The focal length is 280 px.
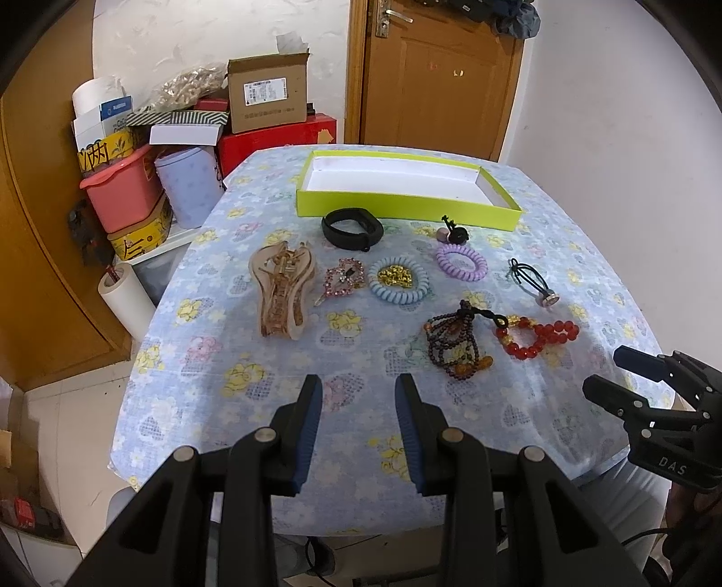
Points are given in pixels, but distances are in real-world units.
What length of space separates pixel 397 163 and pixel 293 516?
447 millimetres

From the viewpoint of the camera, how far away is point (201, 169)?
628mm

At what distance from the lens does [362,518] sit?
119 millimetres

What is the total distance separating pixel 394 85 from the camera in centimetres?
81.2

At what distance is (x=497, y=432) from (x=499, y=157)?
1637 millimetres

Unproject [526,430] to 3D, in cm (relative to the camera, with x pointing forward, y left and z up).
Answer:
(15.3, -11.7, -8.3)

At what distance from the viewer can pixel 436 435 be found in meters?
0.077

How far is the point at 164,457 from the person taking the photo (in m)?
0.127

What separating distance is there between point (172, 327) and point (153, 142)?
68.6 centimetres

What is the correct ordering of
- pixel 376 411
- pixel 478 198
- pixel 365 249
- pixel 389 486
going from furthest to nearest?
pixel 478 198 → pixel 365 249 → pixel 376 411 → pixel 389 486

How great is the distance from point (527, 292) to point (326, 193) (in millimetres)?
234

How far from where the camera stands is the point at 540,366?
0.616ft

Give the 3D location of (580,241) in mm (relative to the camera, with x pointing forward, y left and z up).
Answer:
(331, -362, 111)

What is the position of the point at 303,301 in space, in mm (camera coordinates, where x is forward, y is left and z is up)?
(207, 41, 7)

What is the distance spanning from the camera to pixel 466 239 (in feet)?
0.885

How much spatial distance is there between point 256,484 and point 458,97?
4.630 ft

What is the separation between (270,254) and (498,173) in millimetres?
510

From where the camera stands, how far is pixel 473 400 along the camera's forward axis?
0.170 metres

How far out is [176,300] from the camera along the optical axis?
0.698 ft

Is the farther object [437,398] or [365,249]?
[365,249]

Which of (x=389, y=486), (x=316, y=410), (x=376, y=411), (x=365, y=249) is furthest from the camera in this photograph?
(x=365, y=249)

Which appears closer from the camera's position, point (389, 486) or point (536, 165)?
point (389, 486)
